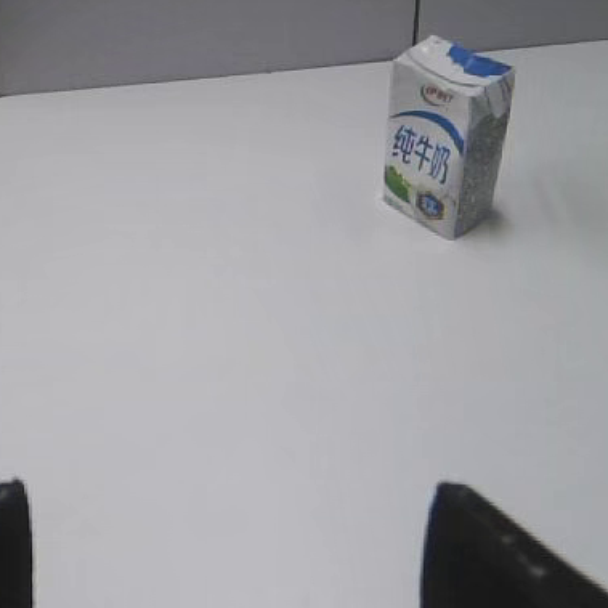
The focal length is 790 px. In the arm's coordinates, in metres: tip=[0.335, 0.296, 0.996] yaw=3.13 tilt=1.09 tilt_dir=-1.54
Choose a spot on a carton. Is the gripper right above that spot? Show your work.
Carton: at (448, 137)
Where the gripper would land: below the image
Error right in the image ≈ 0.119 m
Error up in the image ≈ 0.320 m
Image right, in the arm's axes = (cos(yaw), sin(yaw)) = (cos(3.13), sin(3.13)) = (-1.000, 0.012)
Image up, in the arm's axes = (-sin(yaw), cos(yaw)) = (-0.012, -1.000)
Move = error right · image right + error up · image up = 0.119 · (-1.000, 0.012) + 0.320 · (-0.012, -1.000) = (-0.123, -0.319) m
Goal = tip + move = (0.335, 0.296) + (-0.123, -0.319) = (0.212, -0.023) m
Length of the move = √((-0.123)² + (-0.319)²) = 0.342 m
Lined up (within 0.02 m)? 0.342 ≥ 0.02, so no
